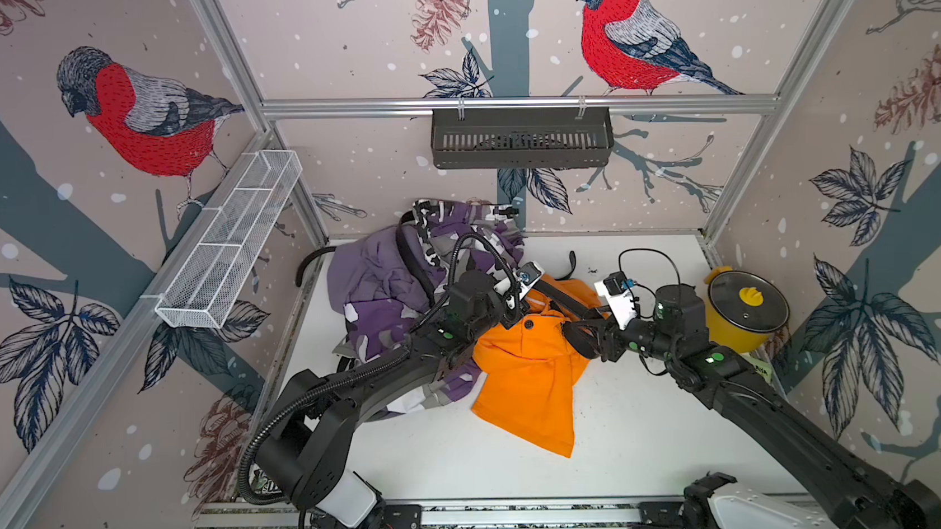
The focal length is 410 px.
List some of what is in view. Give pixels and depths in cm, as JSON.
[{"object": "black belt on lilac trousers", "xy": [300, 268], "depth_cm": 116.3}, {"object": "black hanging wire basket", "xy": [462, 138], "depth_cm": 95.8}, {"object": "white wire mesh shelf", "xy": [254, 192], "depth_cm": 89.1}]
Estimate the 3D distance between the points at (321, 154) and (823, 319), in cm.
121.2
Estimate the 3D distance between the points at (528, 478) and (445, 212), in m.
0.70
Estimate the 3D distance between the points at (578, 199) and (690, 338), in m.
0.67
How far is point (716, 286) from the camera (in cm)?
96.3
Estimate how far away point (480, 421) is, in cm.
87.4
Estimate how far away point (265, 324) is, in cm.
99.9
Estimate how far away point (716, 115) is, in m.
0.99
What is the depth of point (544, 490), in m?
0.80
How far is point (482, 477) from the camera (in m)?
0.81
